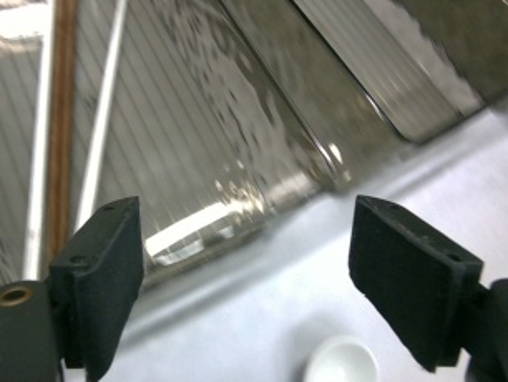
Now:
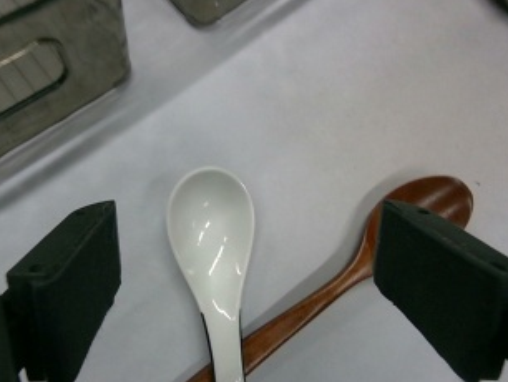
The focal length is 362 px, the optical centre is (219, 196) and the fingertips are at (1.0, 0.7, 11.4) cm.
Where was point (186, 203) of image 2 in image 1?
[323, 368]
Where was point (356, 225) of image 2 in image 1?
out of view
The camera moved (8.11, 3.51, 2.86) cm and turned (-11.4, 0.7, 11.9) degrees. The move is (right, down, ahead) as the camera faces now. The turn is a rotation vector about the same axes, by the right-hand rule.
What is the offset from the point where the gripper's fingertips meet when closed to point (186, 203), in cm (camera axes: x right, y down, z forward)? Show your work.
Match in image 1: (323, 368)
Lens distortion: small
With the camera's turn undone = (323, 368) rotated by (11.4, -0.7, -11.9) degrees = (336, 264)
Disparity in x = 336 - 186 = 150 px
Pixels from centre = 336 - 219 = 117 px
Depth = (focal length * move right - pixels from centre * move ahead) / disparity = (362 * 8.11 - 117 * 2.86) / 150 = (2935.82 - 334.62) / 150 = 2601.2 / 150 = 17.3 cm
Right of the camera = (x - centre x) * depth / focal length = (186 - 219) * 17.3 / 362 = -1.6 cm
Down from the camera = (y - centre y) * depth / focal length = (203 - 196) * 17.3 / 362 = 0.3 cm
Offset = (right, down, depth) - fingertips = (-1.6, 0.3, 17.3) - (1.0, 0.7, 11.4) = (-2.6, -0.4, 5.9) cm
Between the fingers? no
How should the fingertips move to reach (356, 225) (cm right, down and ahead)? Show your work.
Match in image 1: out of view, so can't triangulate
Depth by eye ≈ 19.9 cm
Right of the camera = (x - centre x) * depth / focal length = (356 - 219) * 19.9 / 362 = 7.5 cm
Down from the camera = (y - centre y) * depth / focal length = (225 - 196) * 19.9 / 362 = 1.6 cm
Offset = (right, down, depth) - fingertips = (7.5, 1.6, 19.9) - (1.0, 0.7, 11.4) = (6.5, 0.9, 8.5) cm
Between the fingers? no
